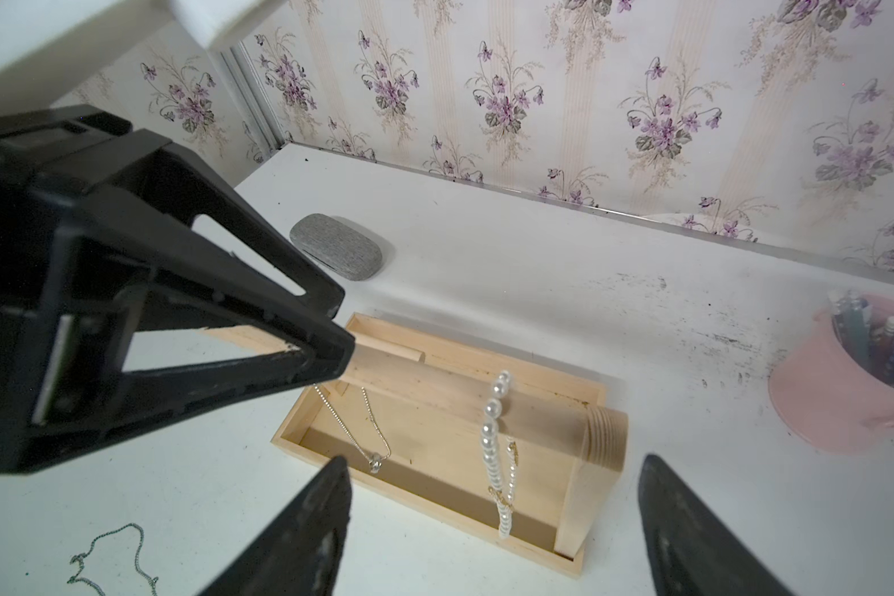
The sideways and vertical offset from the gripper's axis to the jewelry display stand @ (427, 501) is 5.3 centimetres to the left and 23.9 centimetres down.
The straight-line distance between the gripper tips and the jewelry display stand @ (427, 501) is 28.5 centimetres.
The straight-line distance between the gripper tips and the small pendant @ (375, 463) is 34.4 centimetres.
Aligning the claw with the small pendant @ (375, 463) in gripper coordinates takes 11.4 centimetres to the left and 25.9 centimetres down.
